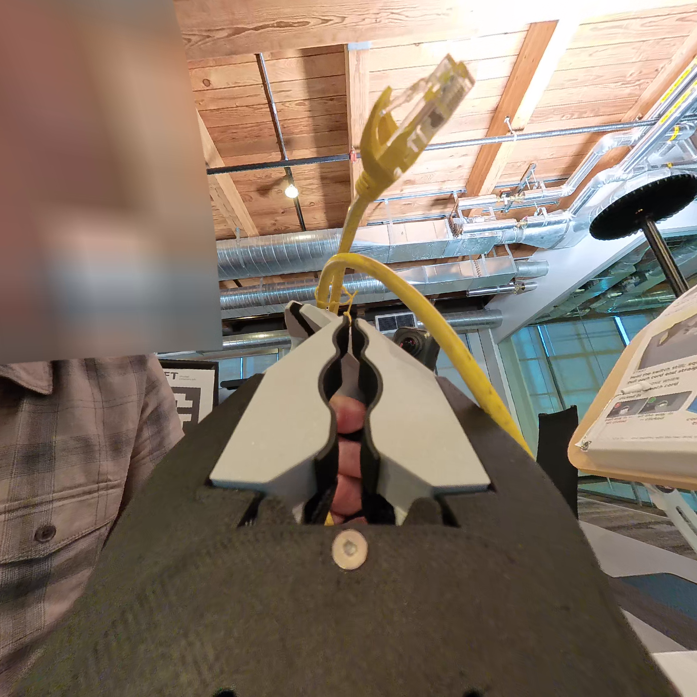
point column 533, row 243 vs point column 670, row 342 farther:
point column 533, row 243
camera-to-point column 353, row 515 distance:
18 cm
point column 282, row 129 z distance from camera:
244 cm
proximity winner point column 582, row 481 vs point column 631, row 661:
point column 631, row 661
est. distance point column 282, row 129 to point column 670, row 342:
294 cm
